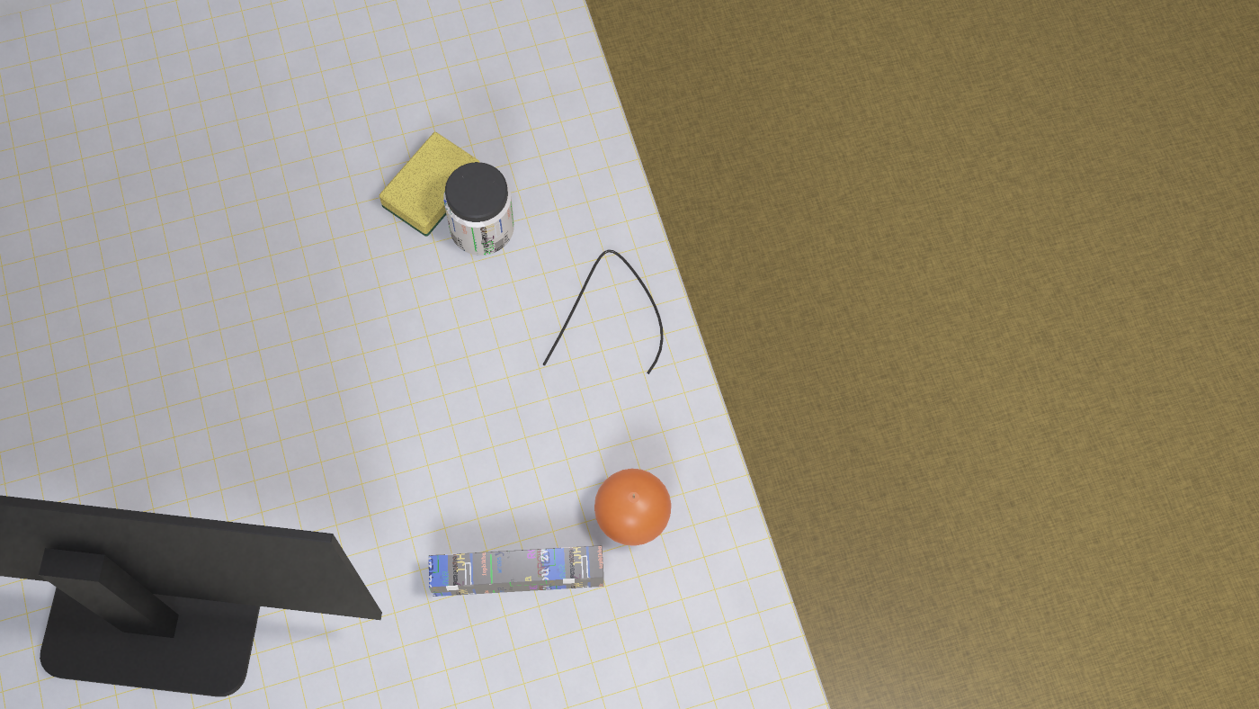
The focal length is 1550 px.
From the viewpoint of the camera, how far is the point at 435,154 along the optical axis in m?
1.845

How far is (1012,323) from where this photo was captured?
2630 millimetres

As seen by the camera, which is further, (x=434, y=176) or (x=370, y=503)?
(x=434, y=176)

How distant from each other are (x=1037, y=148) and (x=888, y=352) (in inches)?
19.12

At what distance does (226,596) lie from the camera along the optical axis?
5.049ft

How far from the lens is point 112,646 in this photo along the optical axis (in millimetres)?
1649

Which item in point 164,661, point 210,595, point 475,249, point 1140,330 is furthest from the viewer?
point 1140,330

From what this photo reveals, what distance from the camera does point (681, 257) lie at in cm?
266.0

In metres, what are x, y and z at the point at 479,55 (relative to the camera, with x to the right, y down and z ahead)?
(-0.186, -0.372, 1.929)

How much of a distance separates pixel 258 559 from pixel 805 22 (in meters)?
1.790

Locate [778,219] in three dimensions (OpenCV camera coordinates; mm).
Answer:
(258, -235, 2691)

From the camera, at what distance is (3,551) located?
1.454m

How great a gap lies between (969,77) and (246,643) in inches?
68.32

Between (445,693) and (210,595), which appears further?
(445,693)

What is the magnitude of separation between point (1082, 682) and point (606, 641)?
1060 millimetres

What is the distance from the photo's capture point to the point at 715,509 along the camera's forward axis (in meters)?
1.727

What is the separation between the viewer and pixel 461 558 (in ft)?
5.432
